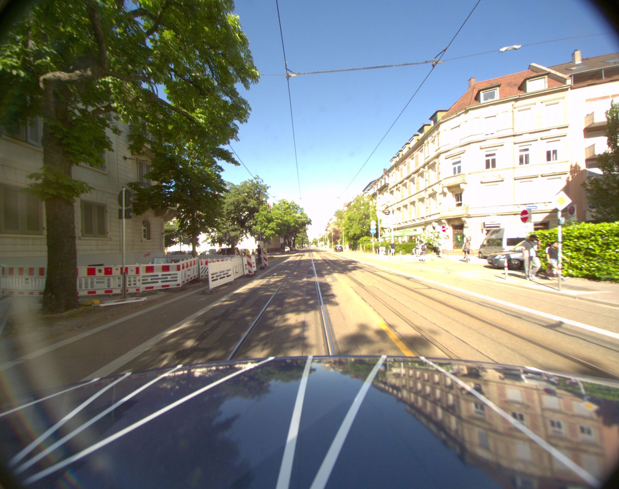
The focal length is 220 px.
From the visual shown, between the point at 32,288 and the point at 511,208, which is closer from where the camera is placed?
the point at 32,288

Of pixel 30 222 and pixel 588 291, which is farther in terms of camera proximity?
pixel 30 222

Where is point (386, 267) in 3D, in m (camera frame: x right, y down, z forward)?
(5.57, 1.51, 16.03)

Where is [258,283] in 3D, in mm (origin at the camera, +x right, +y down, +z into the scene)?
(-2483, 1720, 10284)

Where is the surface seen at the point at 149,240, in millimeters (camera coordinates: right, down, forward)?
(-10528, -439, 14221)

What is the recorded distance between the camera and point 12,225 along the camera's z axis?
7.57 metres

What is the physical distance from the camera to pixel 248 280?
38.0 feet

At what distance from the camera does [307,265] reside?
704 inches

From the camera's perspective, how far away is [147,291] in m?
7.80

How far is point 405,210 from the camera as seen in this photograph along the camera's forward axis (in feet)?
117

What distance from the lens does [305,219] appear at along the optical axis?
48.1 metres

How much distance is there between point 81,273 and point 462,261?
2528 cm

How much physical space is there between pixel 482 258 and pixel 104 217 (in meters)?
27.9

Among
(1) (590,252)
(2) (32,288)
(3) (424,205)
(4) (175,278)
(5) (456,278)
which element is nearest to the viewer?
(2) (32,288)

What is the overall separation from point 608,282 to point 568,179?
68.4 feet

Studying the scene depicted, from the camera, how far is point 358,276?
11.5 meters

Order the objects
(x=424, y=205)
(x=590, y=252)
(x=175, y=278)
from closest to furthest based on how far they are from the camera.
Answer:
(x=590, y=252)
(x=175, y=278)
(x=424, y=205)

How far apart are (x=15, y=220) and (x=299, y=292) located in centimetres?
1015

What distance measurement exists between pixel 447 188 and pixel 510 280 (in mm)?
18059

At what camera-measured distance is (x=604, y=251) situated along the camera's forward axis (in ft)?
23.6

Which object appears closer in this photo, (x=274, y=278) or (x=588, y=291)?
(x=588, y=291)

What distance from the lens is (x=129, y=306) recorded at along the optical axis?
21.3 feet

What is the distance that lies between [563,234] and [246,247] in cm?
4920
